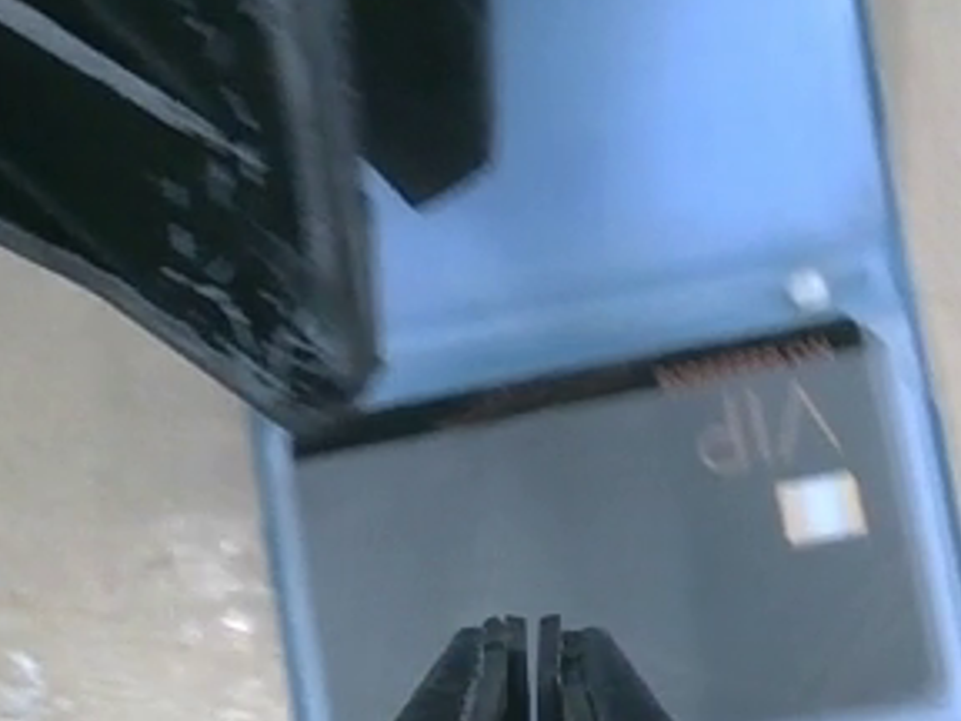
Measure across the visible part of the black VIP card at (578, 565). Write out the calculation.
True span ≈ 8.7 cm
Edge pixels: (310, 614), (905, 507)
Span in the image = √((905 − 310)² + (614 − 507)²) = 605 px
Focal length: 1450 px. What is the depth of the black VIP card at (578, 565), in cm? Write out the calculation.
Distance from the camera = focal length × true span / span in the image = 1450 × 8.7 / 605 = 20.9 cm
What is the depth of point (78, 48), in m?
0.133
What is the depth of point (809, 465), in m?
0.206
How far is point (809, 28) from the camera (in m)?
0.196
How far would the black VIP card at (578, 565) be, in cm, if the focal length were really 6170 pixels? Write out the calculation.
Distance from the camera = focal length × true span / span in the image = 6170 × 8.7 / 605 = 88.7 cm
